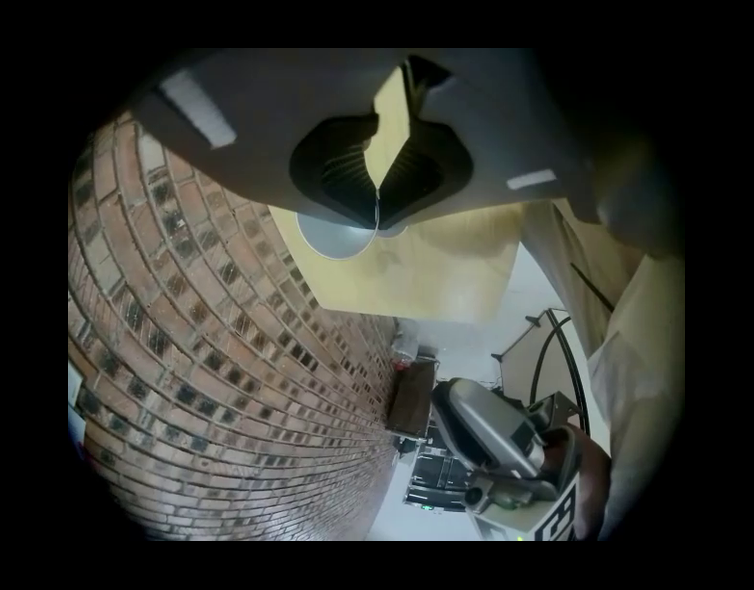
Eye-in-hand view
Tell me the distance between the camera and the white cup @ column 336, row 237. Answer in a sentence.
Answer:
The depth is 135 mm.
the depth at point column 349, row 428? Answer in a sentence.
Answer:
It's 776 mm away.
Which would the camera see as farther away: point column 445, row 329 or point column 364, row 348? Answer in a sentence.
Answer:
That's point column 445, row 329.
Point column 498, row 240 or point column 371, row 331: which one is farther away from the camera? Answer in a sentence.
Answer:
I think point column 371, row 331.
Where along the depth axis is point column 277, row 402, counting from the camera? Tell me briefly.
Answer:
Estimated at 376 mm.
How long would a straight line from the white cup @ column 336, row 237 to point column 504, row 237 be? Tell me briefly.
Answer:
About 302 mm, straight-line.
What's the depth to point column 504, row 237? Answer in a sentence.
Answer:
It's 213 mm away.
